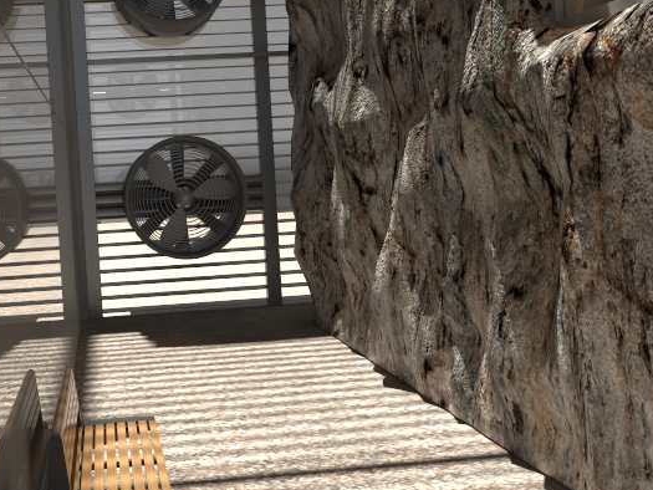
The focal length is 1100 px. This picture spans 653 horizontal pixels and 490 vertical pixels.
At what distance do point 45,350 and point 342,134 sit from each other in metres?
4.81

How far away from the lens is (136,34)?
15.4m

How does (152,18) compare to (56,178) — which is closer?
(56,178)

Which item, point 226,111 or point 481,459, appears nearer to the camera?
point 481,459

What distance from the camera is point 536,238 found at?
22.2 feet

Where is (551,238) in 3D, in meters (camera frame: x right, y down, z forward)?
(1.30, -0.04, 6.58)

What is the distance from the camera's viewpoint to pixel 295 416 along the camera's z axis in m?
8.54

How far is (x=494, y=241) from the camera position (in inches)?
284

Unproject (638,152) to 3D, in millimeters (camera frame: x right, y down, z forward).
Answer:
(1416, -425, 5172)

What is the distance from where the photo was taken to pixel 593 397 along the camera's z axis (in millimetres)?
5783

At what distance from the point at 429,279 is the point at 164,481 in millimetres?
4129

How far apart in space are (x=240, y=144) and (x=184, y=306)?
242cm

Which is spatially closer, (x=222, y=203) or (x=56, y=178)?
(x=56, y=178)

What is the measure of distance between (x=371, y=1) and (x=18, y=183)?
5405mm

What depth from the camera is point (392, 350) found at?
9644 millimetres

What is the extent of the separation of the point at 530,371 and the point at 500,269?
0.70 m

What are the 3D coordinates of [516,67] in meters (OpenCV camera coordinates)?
(1.07, -1.00, 6.31)

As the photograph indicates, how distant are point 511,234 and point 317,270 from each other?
610 cm

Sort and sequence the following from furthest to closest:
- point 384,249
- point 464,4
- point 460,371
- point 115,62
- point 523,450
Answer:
point 115,62 > point 384,249 > point 460,371 > point 464,4 > point 523,450

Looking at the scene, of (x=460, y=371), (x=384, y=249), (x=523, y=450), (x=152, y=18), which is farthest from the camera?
(x=152, y=18)

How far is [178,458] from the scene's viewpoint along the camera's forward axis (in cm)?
738

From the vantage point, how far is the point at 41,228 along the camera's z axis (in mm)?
6498

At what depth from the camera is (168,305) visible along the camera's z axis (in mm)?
15566
